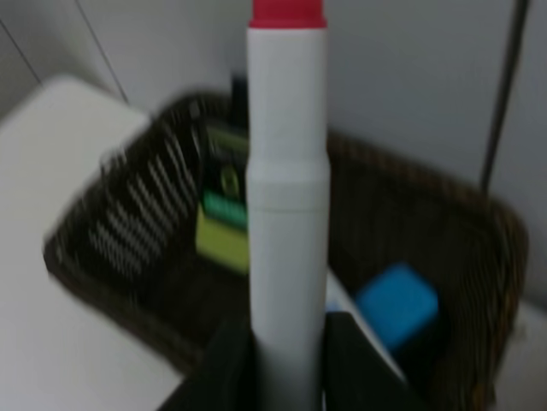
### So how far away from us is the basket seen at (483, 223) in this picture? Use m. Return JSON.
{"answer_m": 0.367}

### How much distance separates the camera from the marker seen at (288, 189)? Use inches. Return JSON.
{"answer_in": 3.1}

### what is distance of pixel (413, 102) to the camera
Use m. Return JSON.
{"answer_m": 0.343}

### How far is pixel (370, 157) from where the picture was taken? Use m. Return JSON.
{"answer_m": 0.385}

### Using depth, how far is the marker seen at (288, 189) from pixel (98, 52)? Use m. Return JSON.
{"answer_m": 0.547}

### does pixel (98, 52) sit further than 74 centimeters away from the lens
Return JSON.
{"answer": false}

